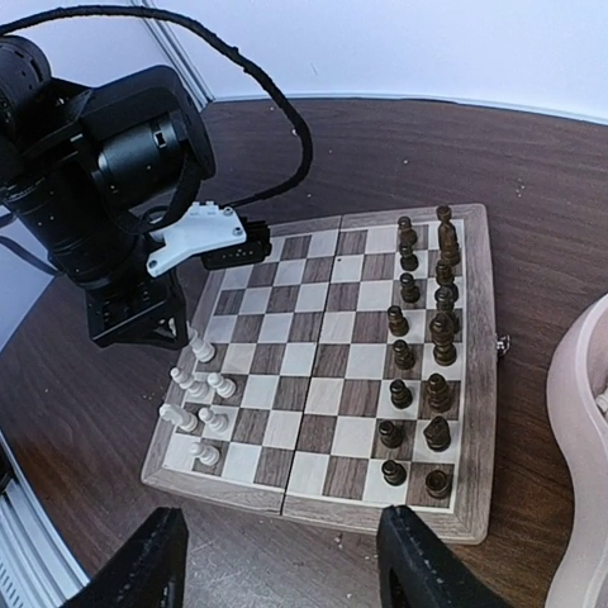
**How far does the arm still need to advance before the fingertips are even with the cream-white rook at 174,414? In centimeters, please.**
Only counting the approach direction, the cream-white rook at 174,414 is forward of the fingertip plane by 21.2cm.

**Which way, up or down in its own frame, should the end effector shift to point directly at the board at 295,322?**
In the end effector's frame, pointing straight at the board at 295,322 requires the gripper to move down.

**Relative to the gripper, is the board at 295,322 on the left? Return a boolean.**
false

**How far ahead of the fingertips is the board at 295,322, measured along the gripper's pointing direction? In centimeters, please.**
The along-axis distance from the fingertips to the board at 295,322 works out to 27.6cm.

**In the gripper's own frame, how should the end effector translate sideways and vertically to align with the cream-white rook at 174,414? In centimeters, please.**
To center the cream-white rook at 174,414 on the tool axis, the gripper moves 8.6cm to the left and 13.6cm down.

